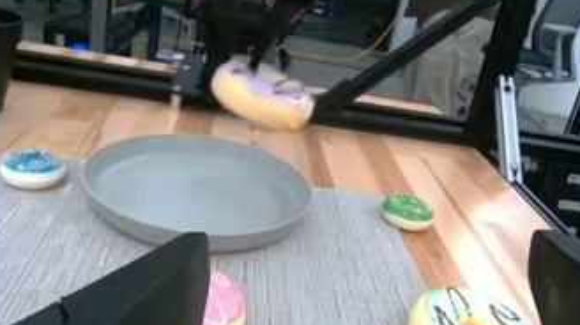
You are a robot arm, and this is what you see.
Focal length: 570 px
Which is farther out, the spot at <190, 230> or the spot at <50, 76>?
The spot at <50, 76>, by depth.
Is the spot at <409, 15> more in the foreground than the spot at <541, 269>?
No
Quick one: depth of the spot at <568, 78>? Use m.
Estimated at 3.424 metres.
Camera distance of the spot at <297, 320>? Use m.
It's roughly 0.379 metres from the lens.
please estimate depth for the spot at <137, 120>
Use m.
0.668 metres from the camera.
Estimate the true distance between the spot at <297, 320> and the spot at <137, 120>. Use m.
I get 0.373 metres.
The spot at <568, 78> is how far from the spot at <50, 76>? Use m.
They're about 3.381 metres apart.
